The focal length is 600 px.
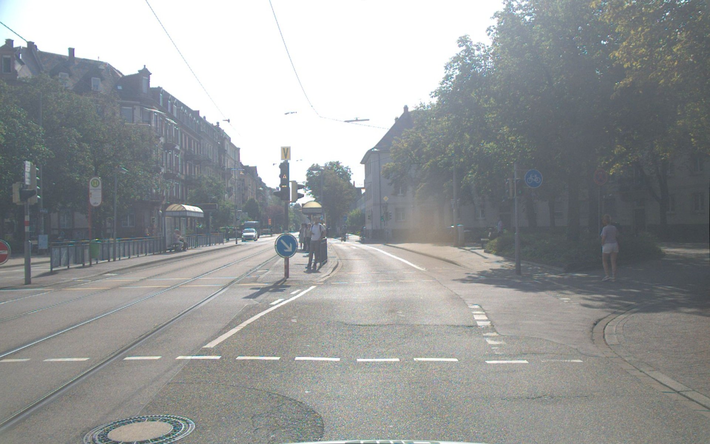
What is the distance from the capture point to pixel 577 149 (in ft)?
76.8

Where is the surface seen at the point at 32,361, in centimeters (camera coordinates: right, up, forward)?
(-386, -160, 703)

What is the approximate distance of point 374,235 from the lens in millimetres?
73405

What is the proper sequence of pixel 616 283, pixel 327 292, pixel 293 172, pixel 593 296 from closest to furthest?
pixel 593 296, pixel 327 292, pixel 616 283, pixel 293 172

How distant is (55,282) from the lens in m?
17.7

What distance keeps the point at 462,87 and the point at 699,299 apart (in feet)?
51.1

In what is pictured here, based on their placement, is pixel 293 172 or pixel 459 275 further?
pixel 459 275

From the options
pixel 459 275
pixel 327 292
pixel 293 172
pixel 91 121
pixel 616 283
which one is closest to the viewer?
pixel 327 292

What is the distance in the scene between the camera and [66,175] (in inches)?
1583

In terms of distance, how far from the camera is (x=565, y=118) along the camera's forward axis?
2210 centimetres

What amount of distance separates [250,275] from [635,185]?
4459 centimetres

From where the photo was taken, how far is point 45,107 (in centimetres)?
4629

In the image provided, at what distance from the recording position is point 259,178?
17.6m

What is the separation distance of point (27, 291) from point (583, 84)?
62.9ft

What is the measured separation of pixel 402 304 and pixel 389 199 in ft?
201

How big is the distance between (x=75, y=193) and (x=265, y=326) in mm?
40406

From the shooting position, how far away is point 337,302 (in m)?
12.0

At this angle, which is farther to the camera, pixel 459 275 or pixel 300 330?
pixel 459 275

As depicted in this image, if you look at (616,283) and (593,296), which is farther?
(616,283)

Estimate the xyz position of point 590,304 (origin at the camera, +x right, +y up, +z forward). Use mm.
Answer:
(4419, -1585, 11514)

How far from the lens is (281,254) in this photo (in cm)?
1684

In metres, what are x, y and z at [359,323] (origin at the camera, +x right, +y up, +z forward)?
(-0.02, -1.60, 9.53)

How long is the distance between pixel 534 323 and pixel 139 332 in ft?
20.0
